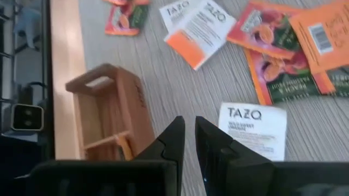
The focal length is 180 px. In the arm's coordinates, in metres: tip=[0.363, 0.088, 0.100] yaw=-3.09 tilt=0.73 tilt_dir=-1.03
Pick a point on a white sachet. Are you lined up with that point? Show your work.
White sachet: pixel (253, 130)
Spot straight below the gripper: (218, 136)
Gap right in the image ≈ 0.037 m
Gap up in the image ≈ 0.005 m
Image right, in the arm's axes = (cos(yaw), sin(yaw)) = (cos(-3.09), sin(-3.09)) = (-0.999, -0.052)
Image up, in the arm's axes = (-sin(yaw), cos(yaw)) = (0.052, -0.999)
Move = gap right × image right + gap up × image up = 0.037 × (-0.999, -0.052) + 0.005 × (0.052, -0.999) = (-0.037, -0.007) m
Goal = tip + move = (0.363, 0.088) + (-0.037, -0.007) = (0.326, 0.081) m
Length of the move = √((-0.037)² + (-0.007)²) = 0.038 m
Lined up (within 0.02 m)? 0.038 ≥ 0.02, so no
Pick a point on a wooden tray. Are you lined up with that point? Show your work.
Wooden tray: pixel (109, 109)
Spot straight below the gripper: (218, 136)
Gap right in the image ≈ -0.153 m
Gap up in the image ≈ 0.042 m
Image right, in the arm's axes = (cos(yaw), sin(yaw)) = (cos(-3.09), sin(-3.09)) = (-0.999, -0.052)
Image up, in the arm's axes = (-sin(yaw), cos(yaw)) = (0.052, -0.999)
Move = gap right × image right + gap up × image up = -0.153 × (-0.999, -0.052) + 0.042 × (0.052, -0.999) = (0.155, -0.034) m
Goal = tip + move = (0.363, 0.088) + (0.155, -0.034) = (0.518, 0.054) m
Length of the move = √(0.155² + (-0.034)²) = 0.159 m
Lined up (within 0.02 m)? 0.159 ≥ 0.02, so no
